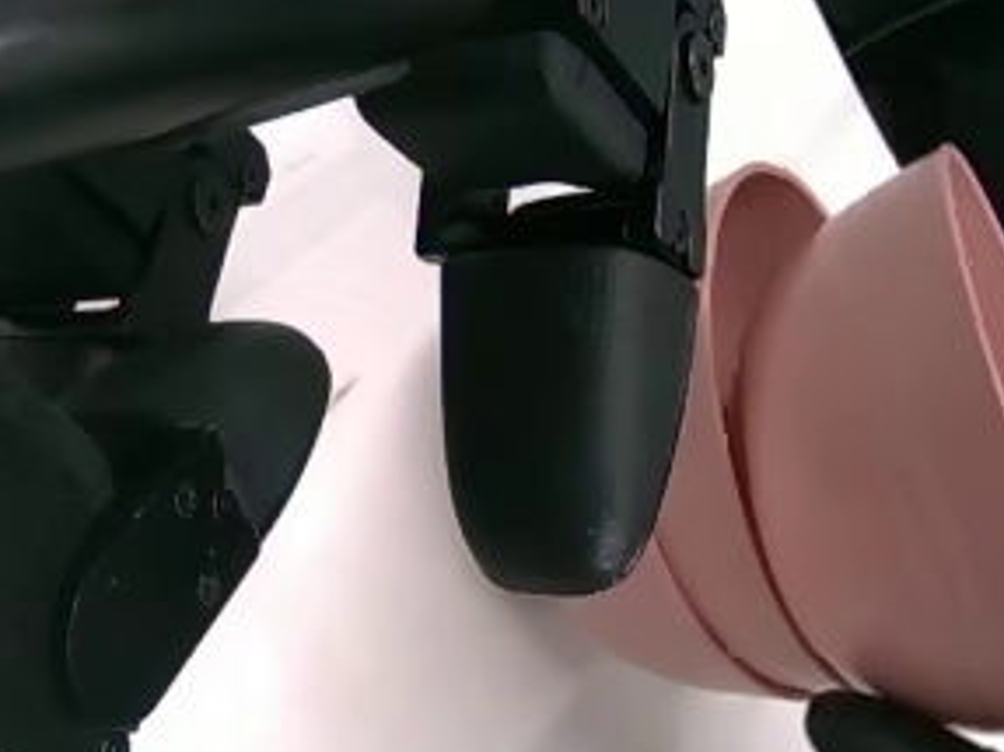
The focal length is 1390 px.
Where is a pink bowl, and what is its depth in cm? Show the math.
Location: (904, 410)
Endpoints: (836, 217), (993, 729)
Apparent span = √((993 − 836)² + (729 − 217)²) = 536 px
Real span ≈ 10.5 cm
Depth = focal length × real span / apparent span = 1390 × 10.5 / 536 = 27.2 cm
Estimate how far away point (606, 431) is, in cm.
12.7
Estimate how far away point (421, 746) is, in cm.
29.5
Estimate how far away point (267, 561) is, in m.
0.275
